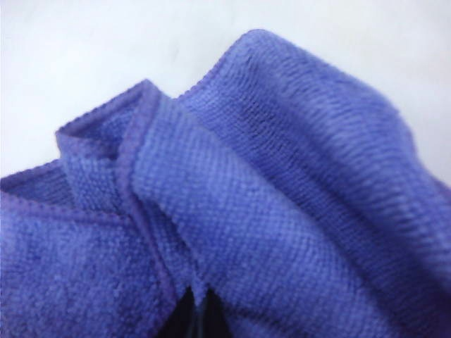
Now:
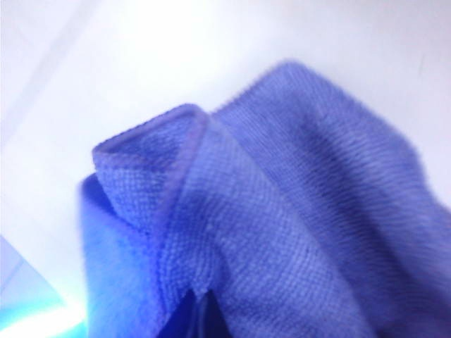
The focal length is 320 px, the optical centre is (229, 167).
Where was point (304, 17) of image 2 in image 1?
out of view
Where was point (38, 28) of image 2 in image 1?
out of view
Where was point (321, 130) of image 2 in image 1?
moved
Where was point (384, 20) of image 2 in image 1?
out of view
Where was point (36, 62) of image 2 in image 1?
out of view
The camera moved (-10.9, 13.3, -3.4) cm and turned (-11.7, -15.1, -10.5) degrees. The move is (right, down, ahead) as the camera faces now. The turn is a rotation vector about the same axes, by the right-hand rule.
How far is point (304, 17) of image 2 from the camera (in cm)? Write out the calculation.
Same point in image 1: out of view, so can't triangulate
Estimated depth ≈ 15.4 cm
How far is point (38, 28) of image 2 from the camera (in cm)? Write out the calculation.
Same point in image 1: out of view, so can't triangulate
Estimated depth ≈ 18.3 cm
